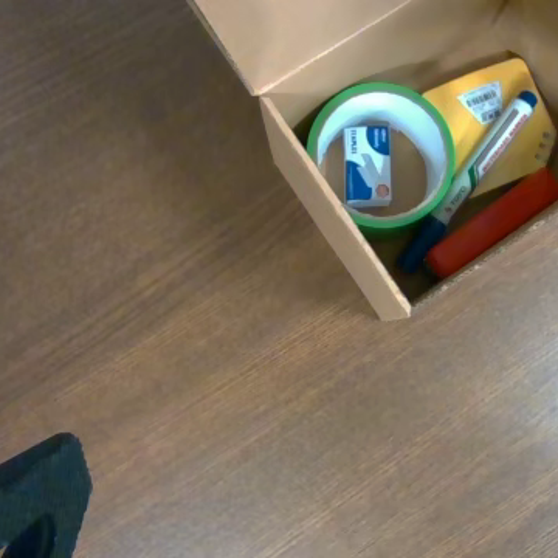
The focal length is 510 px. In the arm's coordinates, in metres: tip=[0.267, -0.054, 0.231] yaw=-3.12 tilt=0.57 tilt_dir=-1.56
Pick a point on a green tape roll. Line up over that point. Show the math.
Green tape roll: at (380, 101)
Going straight down, the gripper lands at: (332, 371)
Gap right in the image ≈ 0.028 m
Gap up in the image ≈ 0.168 m
Image right, in the arm's axes = (cos(yaw), sin(yaw)) = (cos(-3.12), sin(-3.12)) = (-1.000, -0.022)
Image up, in the arm's axes = (-sin(yaw), cos(yaw)) = (0.022, -1.000)
Move = gap right × image right + gap up × image up = 0.028 × (-1.000, -0.022) + 0.168 × (0.022, -1.000) = (-0.024, -0.169) m
Goal = tip + move = (0.267, -0.054) + (-0.024, -0.169) = (0.243, -0.223) m
Distance to move = √((-0.024)² + (-0.169)²) = 0.171 m
Lined up before moving (within 0.02 m)? 0.171 ≥ 0.02, so no
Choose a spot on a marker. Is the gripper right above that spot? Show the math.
Marker: at (504, 129)
Going straight down, the gripper lands at: (332, 371)
Gap right in the image ≈ 0.113 m
Gap up in the image ≈ 0.162 m
Image right, in the arm's axes = (cos(yaw), sin(yaw)) = (cos(-3.12), sin(-3.12)) = (-1.000, -0.022)
Image up, in the arm's axes = (-sin(yaw), cos(yaw)) = (0.022, -1.000)
Move = gap right × image right + gap up × image up = 0.113 × (-1.000, -0.022) + 0.162 × (0.022, -1.000) = (-0.109, -0.164) m
Goal = tip + move = (0.267, -0.054) + (-0.109, -0.164) = (0.158, -0.218) m
Distance to move = √((-0.109)² + (-0.164)²) = 0.197 m
Lined up (within 0.02 m)? 0.197 ≥ 0.02, so no
